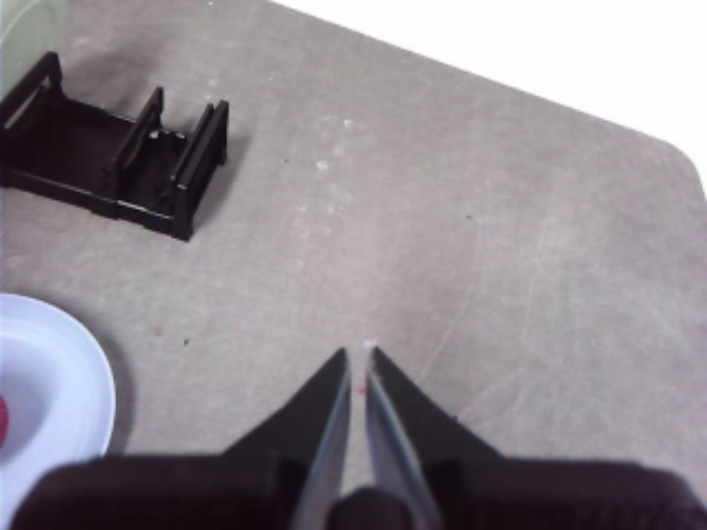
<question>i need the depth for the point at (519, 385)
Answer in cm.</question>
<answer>49.6</answer>
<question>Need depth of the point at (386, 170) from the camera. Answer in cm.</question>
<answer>60.3</answer>
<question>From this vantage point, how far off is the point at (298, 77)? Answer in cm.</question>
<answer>64.7</answer>
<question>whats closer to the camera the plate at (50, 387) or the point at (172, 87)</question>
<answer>plate at (50, 387)</answer>
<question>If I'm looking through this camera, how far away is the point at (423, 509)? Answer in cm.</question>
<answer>7.2</answer>
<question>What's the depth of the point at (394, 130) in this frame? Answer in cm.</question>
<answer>64.5</answer>
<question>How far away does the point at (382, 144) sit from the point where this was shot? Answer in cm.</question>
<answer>62.5</answer>
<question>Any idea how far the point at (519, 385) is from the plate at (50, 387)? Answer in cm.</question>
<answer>41.2</answer>
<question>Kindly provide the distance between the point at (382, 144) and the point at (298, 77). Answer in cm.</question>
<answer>14.3</answer>
